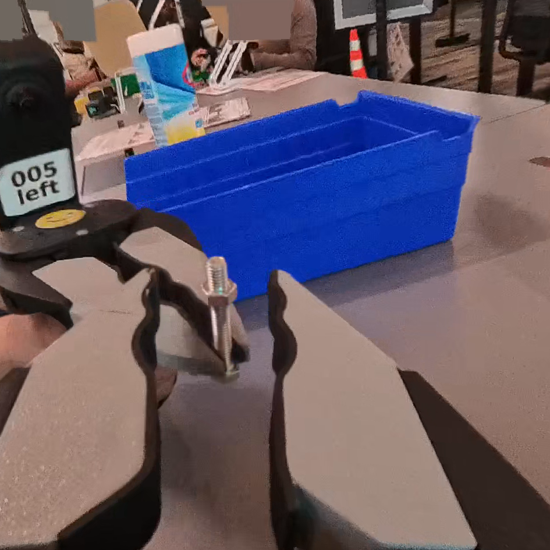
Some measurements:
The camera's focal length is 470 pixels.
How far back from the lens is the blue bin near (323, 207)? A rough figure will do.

38 cm, roughly.

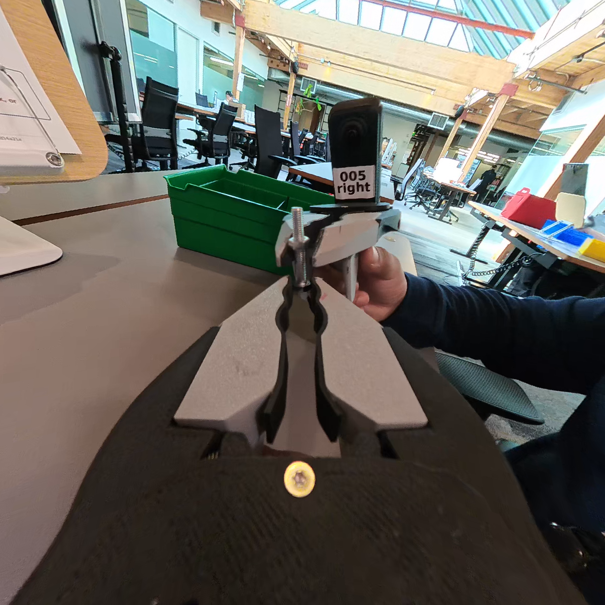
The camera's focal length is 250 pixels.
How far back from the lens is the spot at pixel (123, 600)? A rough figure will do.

4 cm, roughly.

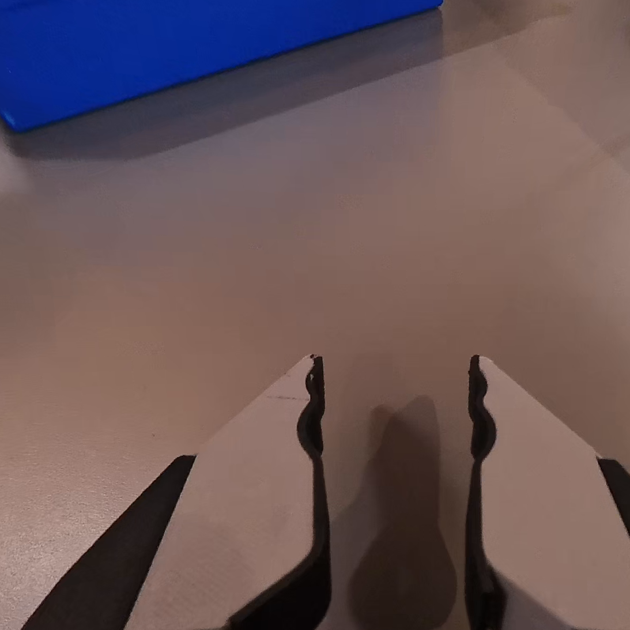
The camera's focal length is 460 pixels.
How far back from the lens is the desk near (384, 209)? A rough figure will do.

24 cm, roughly.

